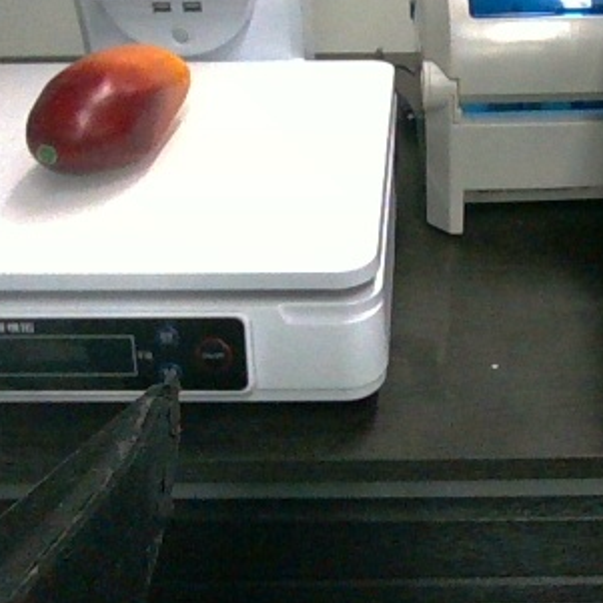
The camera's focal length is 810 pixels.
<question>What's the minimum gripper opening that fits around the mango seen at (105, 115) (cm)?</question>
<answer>Approximately 7.7 centimeters.</answer>
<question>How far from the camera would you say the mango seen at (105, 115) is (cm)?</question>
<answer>The depth is 40.7 centimeters.</answer>
